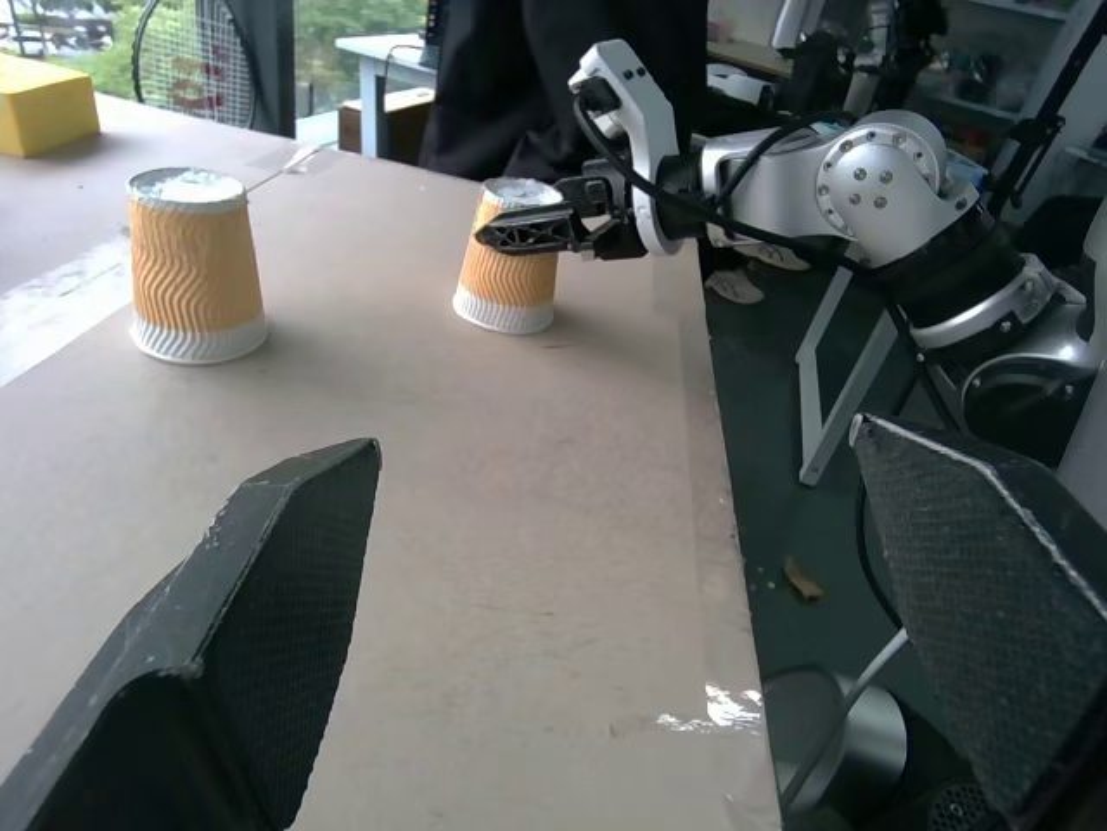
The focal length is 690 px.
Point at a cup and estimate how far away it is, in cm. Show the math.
Position in the image: (194, 264)
Opposite edges: (195, 167), (200, 365)
Apparent size = √((200 − 195)² + (365 − 167)²) = 198 px
True size ≈ 10.3 cm
Depth = focal length × true size ÷ apparent size = 690 × 10.3 ÷ 198 = 35.9 cm
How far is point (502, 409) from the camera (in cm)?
37.7
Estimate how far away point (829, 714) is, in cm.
37.4
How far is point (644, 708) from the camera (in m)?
0.243
